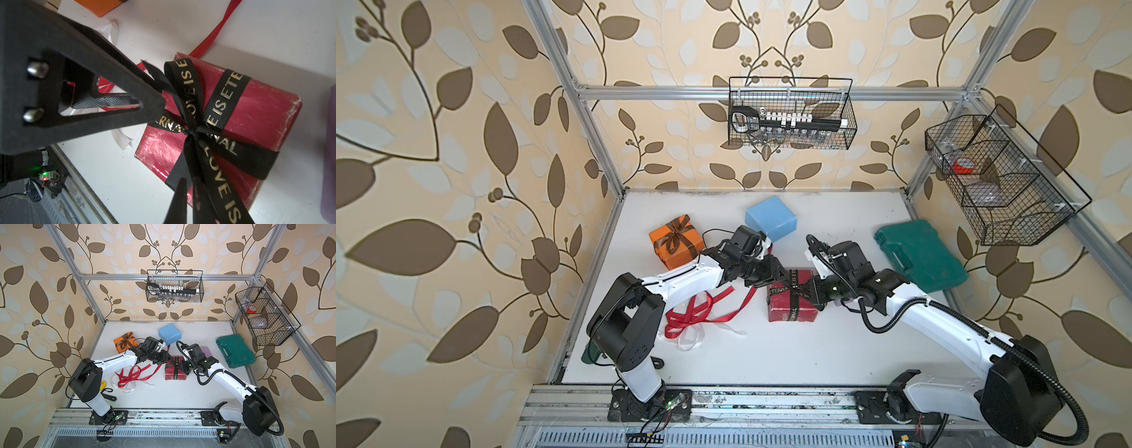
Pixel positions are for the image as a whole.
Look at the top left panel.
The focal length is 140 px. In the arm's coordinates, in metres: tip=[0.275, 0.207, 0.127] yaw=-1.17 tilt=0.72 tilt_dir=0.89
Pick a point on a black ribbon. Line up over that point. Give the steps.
Black ribbon: at (221, 100)
Where the gripper would land: (219, 156)
Offset right in the picture ~ 0.018 m
Offset up in the picture ~ 0.062 m
Picture right, in the arm's axes = (cos(yaw), sin(yaw)) = (cos(-1.17), sin(-1.17)) = (0.390, -0.921)
Picture up, in the arm's axes = (-sin(yaw), cos(yaw)) = (0.921, 0.390)
Move = offset right * picture right + offset up * picture up = 0.018 * (0.390, -0.921) + 0.062 * (0.921, 0.390) = (0.064, 0.008) m
Target = tip + move = (0.275, 0.207) + (0.064, 0.008) = (0.339, 0.215) m
Length of the move = sqrt(0.064**2 + 0.008**2) = 0.064 m
Lined up before moving (within 0.02 m)? 0.064 >= 0.02, so no
